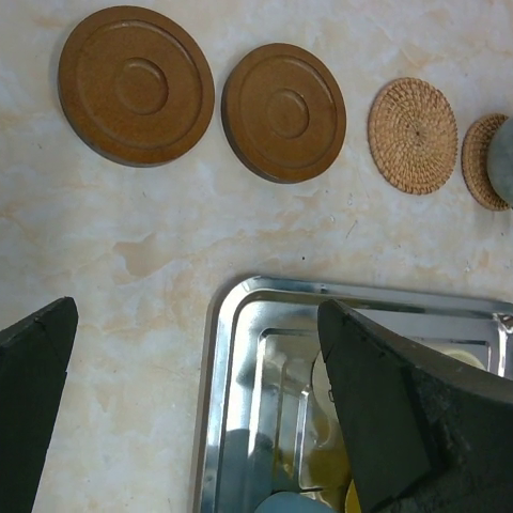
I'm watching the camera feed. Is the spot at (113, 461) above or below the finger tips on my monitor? The spot at (113, 461) appears below the finger tips in the picture.
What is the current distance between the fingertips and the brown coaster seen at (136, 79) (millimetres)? The gap is 205 mm.
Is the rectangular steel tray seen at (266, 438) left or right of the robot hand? Looks like right.
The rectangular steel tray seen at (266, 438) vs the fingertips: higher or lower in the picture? The rectangular steel tray seen at (266, 438) is lower in the picture.
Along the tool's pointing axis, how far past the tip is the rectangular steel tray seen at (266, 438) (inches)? I'd say 0.8 in.
